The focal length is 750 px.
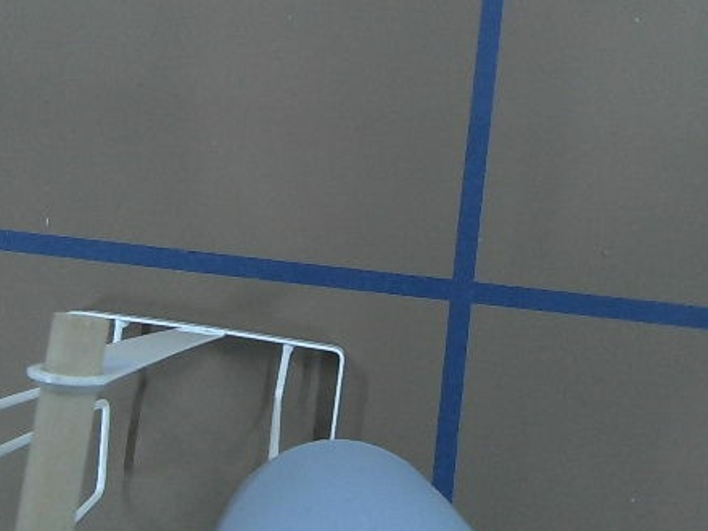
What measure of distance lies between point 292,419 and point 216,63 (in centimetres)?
17.2

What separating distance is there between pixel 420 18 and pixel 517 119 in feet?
0.217

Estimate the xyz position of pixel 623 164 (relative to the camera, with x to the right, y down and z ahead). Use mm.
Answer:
(124, -46, 348)

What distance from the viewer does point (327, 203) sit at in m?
0.350

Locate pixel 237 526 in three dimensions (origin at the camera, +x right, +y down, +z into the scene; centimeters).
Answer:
(-3.2, 7.2, 20.7)

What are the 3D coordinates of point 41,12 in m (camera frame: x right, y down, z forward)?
(-0.153, -0.124, 0.356)

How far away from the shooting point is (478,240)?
34.9 cm

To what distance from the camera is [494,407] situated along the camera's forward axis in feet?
1.137

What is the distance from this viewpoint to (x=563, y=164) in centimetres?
34.9

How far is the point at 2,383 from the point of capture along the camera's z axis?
1.148 ft

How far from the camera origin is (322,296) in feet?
1.145

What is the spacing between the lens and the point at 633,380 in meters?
0.346

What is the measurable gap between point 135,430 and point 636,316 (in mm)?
237

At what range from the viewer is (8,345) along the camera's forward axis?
13.80 inches

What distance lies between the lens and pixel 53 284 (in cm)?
35.1

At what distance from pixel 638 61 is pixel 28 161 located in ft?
0.958

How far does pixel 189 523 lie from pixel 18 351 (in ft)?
0.376

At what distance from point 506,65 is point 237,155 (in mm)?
133
